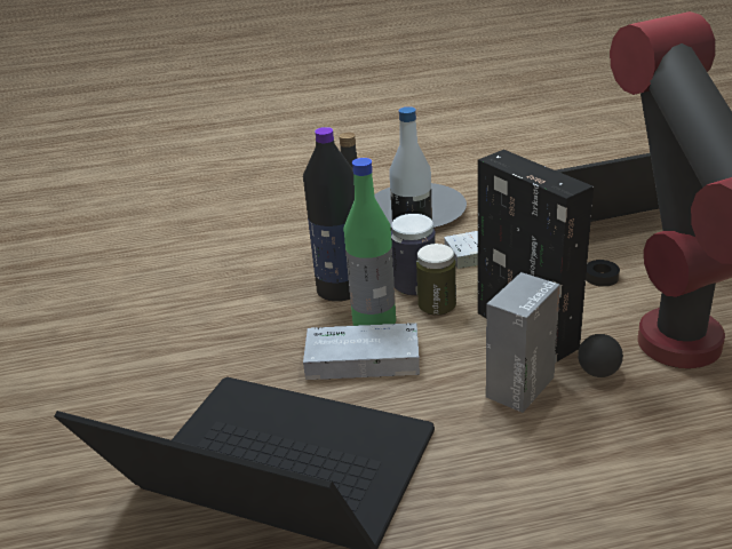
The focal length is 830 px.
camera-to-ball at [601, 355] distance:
4.1 ft.
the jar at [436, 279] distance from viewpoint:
4.6 ft.
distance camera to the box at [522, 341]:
3.8 ft.
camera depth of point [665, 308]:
4.2 ft.
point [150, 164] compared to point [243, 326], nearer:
Point [243, 326].
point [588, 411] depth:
4.0 ft.
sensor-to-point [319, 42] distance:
9.4 ft.
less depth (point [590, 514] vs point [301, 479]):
Point [301, 479].
